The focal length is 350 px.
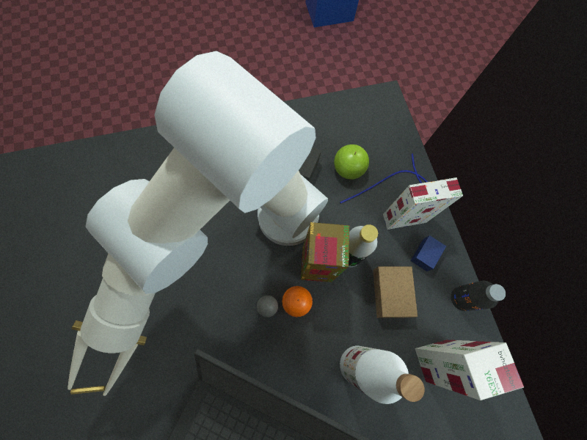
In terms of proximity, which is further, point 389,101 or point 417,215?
point 389,101

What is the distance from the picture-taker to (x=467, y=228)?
4.149 feet

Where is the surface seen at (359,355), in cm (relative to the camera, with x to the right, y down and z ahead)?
(11.3, 23.1, 59.2)

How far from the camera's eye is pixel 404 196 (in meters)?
0.683

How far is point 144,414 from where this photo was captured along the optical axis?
26.36 inches

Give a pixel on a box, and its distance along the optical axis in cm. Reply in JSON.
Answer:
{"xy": [325, 251], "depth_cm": 58.6}

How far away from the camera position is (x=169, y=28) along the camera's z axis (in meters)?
2.008

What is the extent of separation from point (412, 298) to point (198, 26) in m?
2.000

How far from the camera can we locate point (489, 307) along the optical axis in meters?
0.671

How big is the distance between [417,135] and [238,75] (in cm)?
68.9

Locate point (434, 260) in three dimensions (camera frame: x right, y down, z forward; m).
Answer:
(0.305, 0.088, 0.753)

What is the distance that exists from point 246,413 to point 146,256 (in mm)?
424

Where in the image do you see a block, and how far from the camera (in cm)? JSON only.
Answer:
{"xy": [428, 253], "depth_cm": 75.7}

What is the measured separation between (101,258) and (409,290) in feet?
2.175

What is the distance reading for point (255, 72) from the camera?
1939 mm

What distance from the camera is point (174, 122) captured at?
310mm

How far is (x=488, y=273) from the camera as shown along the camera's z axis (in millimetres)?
1207

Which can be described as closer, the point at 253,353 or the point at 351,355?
the point at 351,355

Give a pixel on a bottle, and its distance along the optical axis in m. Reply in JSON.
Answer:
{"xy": [477, 295], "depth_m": 0.672}

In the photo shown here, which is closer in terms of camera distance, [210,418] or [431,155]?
[210,418]
